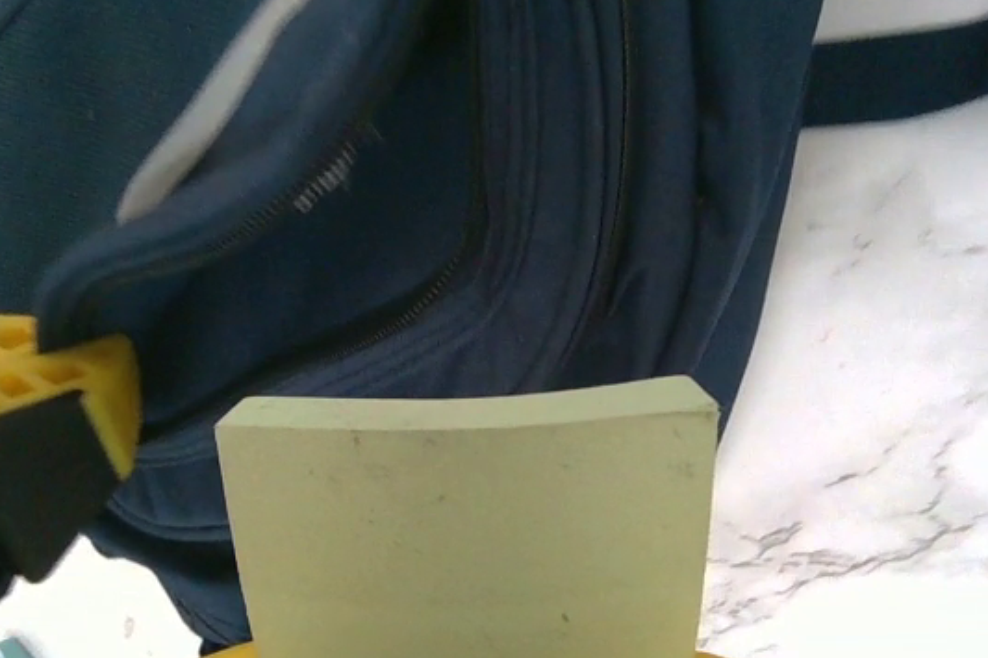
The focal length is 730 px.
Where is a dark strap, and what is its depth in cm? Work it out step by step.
Location: (937, 73)
Edge pixels: (929, 30), (948, 107)
Span in pixels = sqrt((948 - 929)^2 + (107 - 30)^2) = 79 px
Real span: about 2.2 cm
Distance = focal length * real span / span in pixels = 730 * 2.2 / 79 = 20.3 cm
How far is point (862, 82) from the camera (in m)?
0.20
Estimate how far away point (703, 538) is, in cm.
7.8
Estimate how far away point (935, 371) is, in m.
0.20
